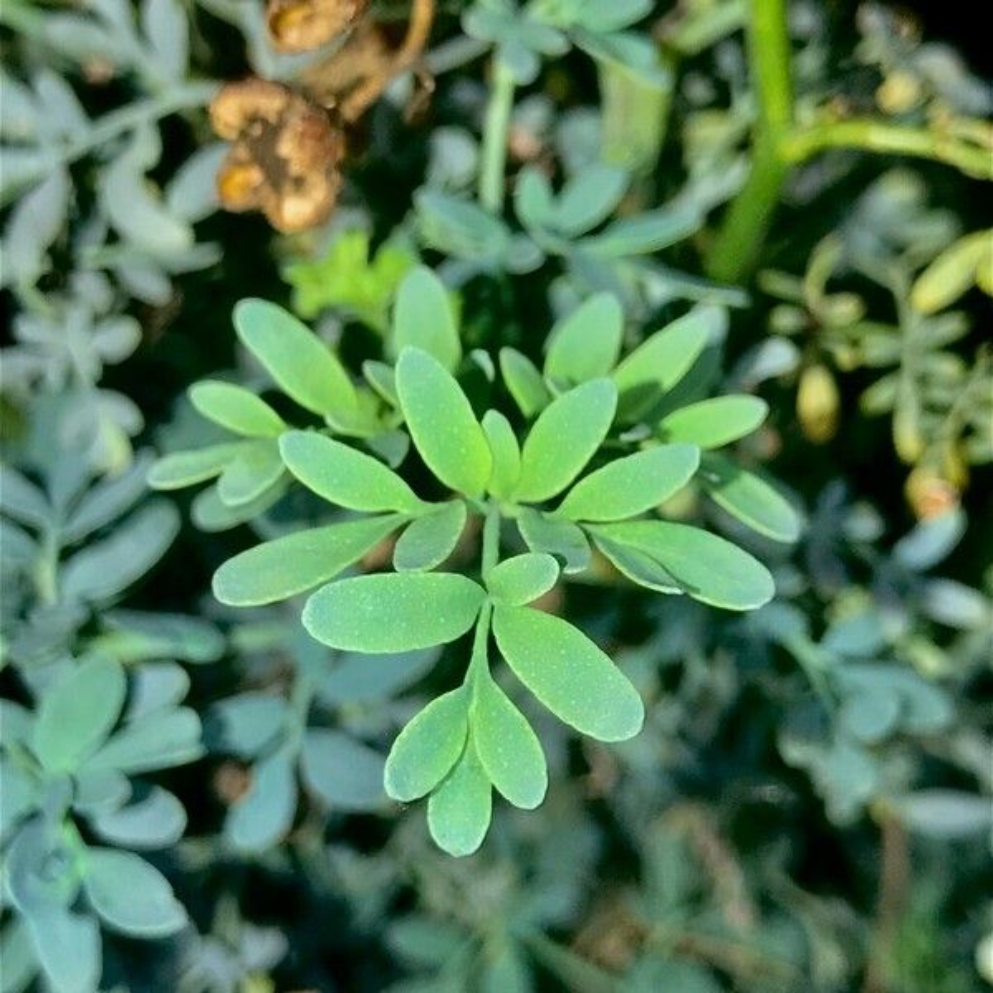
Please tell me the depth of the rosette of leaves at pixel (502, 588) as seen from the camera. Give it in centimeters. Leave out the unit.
18.1
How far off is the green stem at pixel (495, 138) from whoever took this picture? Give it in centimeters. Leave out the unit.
24.1
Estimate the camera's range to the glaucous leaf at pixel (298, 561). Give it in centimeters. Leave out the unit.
18.4
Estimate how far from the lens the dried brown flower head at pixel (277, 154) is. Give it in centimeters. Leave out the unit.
22.5
